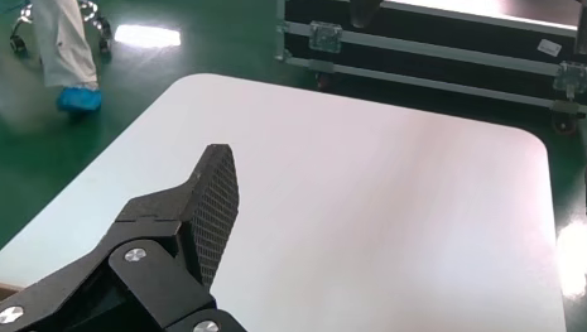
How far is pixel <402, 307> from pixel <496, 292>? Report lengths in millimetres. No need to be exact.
102

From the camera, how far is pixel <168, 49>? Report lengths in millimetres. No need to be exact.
2436

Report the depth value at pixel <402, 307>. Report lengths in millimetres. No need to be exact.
545

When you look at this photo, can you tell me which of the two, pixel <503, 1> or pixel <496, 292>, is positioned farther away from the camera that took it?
pixel <503, 1>

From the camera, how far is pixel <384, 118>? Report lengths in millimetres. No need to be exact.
798

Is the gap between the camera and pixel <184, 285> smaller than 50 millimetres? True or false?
false

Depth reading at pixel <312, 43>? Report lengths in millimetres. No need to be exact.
2053

